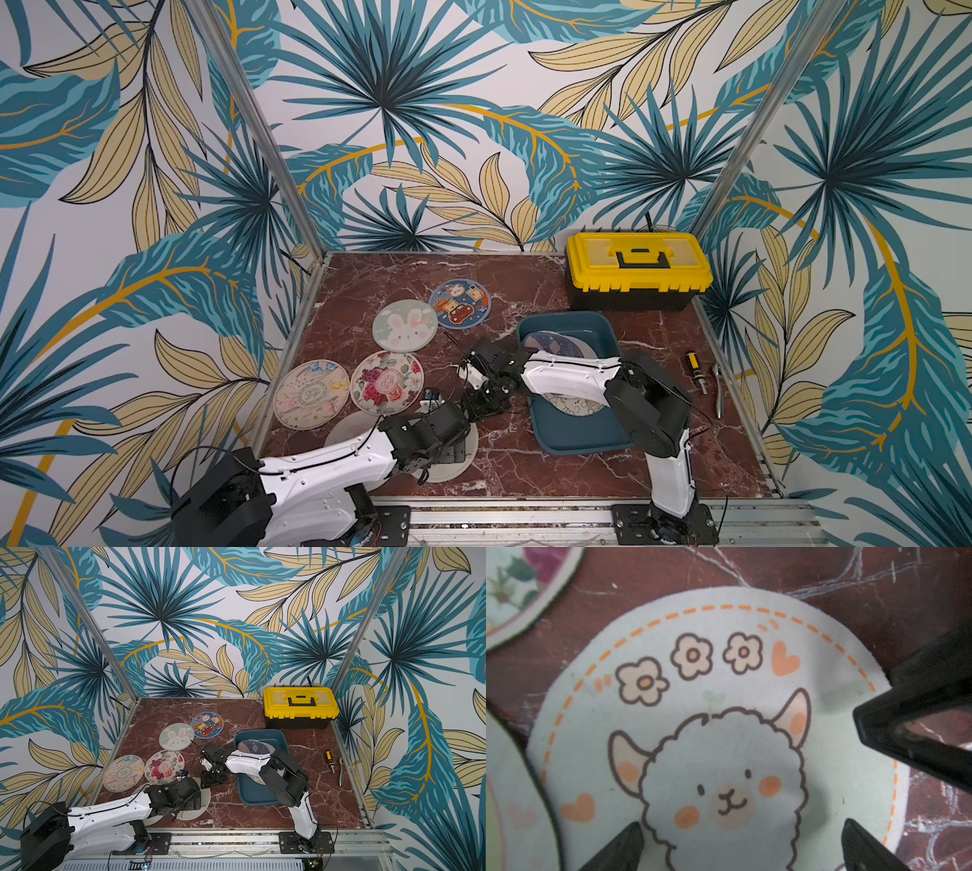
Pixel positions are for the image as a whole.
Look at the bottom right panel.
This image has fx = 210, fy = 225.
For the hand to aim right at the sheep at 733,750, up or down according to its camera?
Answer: Up.
